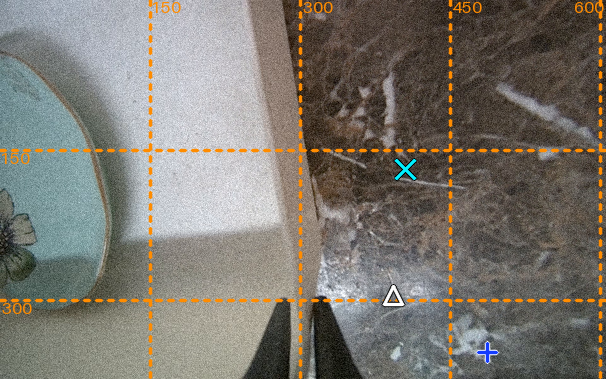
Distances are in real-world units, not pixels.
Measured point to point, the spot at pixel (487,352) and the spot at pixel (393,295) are 7 centimetres apart.
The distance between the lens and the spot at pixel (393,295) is 14 centimetres.
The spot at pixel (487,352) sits 14 centimetres from the camera.
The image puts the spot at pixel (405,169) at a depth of 13 centimetres.
